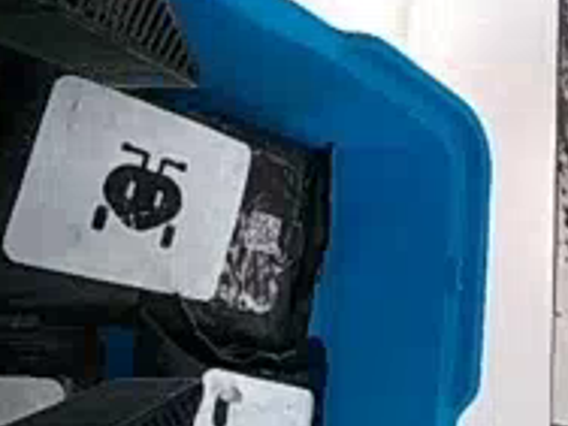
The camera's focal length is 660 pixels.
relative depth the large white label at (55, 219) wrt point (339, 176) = -8 cm
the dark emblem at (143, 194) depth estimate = 22 cm
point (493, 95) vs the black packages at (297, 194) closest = The black packages at (297, 194)
